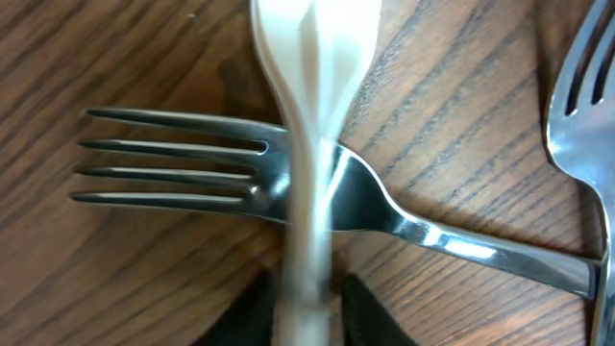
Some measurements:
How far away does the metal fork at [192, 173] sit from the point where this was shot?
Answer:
7.9 cm from the camera.
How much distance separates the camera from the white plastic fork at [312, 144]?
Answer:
Roughly 7.6 cm from the viewpoint.
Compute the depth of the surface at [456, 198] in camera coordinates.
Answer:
About 8.9 cm.
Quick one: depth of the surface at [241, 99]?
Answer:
I'd estimate 7.3 cm.
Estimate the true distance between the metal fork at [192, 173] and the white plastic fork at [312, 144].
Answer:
They're about 3.1 cm apart.
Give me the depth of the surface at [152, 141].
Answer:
The depth is 7.5 cm.
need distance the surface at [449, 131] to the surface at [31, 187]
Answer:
Straight line: 10.7 cm.
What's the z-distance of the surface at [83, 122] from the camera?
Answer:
I'd estimate 7.2 cm.
